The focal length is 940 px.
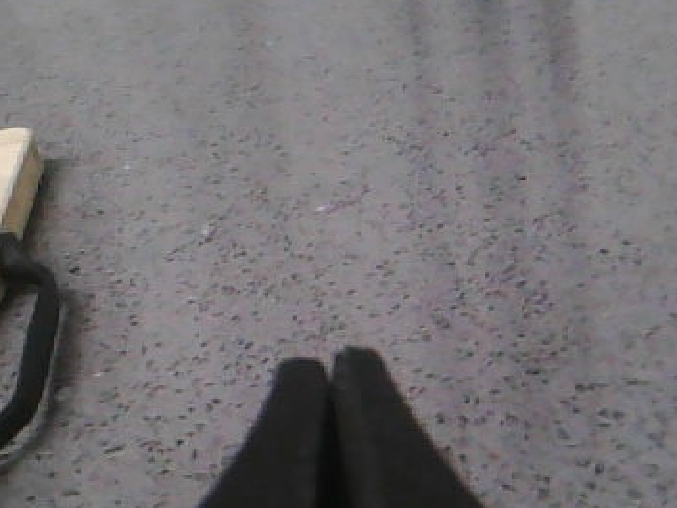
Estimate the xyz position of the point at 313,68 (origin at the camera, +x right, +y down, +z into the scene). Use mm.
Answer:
(-11, -85, 421)

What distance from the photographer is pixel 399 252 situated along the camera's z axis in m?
0.282

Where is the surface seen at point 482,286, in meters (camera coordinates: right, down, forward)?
(0.040, 0.009, 0.260)

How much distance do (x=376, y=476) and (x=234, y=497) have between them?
13 mm

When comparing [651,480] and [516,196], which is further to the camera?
[516,196]

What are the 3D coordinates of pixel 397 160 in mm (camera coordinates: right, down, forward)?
(21, -33, 332)

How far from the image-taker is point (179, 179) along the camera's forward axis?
1.142 feet

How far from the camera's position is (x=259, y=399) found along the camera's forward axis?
23.8cm

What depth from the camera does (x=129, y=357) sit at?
261 mm

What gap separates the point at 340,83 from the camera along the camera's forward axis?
1.314 ft

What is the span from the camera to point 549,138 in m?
0.326

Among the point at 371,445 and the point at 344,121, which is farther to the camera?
the point at 344,121

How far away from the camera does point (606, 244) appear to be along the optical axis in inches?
10.53

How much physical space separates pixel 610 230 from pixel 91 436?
0.153 meters

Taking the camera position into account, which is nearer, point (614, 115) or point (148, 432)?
point (148, 432)

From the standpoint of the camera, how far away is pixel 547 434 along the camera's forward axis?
0.696ft

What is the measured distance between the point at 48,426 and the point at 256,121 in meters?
0.174

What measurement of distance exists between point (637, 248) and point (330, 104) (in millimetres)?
159

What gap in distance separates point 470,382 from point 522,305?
0.105 ft

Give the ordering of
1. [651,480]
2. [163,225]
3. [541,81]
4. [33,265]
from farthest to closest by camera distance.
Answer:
[541,81], [163,225], [33,265], [651,480]

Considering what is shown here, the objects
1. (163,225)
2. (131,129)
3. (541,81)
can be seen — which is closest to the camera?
(163,225)

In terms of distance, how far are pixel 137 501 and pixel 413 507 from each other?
0.485ft

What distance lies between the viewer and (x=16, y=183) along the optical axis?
1.086 feet
